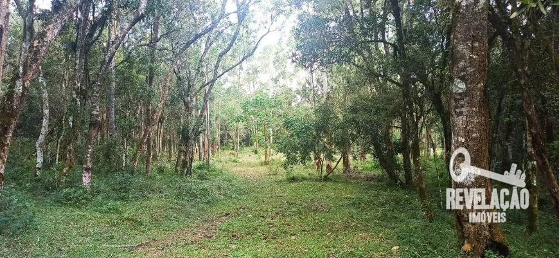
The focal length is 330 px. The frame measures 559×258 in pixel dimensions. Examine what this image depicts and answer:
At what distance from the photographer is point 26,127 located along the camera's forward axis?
64.1 ft

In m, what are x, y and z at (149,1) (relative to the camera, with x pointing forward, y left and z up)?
(11.35, 4.50, 4.40)

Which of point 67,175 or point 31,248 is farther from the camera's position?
point 67,175

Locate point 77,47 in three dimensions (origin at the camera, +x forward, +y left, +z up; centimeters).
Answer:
(1130, 696, 279)

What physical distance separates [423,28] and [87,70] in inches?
443

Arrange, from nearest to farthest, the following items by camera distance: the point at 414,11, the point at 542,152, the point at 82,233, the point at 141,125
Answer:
the point at 542,152
the point at 82,233
the point at 414,11
the point at 141,125

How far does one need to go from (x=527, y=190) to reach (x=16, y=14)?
73.9 ft

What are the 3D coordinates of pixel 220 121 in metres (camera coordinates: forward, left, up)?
(38.28, 6.93, 0.82)

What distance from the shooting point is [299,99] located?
1436 inches

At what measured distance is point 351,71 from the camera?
18.6 m

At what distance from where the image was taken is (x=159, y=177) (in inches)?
599

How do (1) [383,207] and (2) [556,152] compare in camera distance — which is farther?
(1) [383,207]

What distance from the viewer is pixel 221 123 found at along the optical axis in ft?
137

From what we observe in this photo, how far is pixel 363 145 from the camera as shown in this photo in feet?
48.6

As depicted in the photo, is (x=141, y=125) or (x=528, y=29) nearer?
(x=528, y=29)

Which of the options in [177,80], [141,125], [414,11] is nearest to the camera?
[414,11]

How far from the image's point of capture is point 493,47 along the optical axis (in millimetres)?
8484

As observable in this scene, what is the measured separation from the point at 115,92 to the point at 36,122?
585 cm

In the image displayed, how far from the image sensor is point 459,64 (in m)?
4.46

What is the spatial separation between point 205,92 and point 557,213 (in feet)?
58.8

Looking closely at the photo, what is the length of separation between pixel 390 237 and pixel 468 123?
3067 millimetres

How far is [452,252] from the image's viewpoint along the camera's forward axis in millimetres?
4988

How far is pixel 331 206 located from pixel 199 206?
13.9 feet
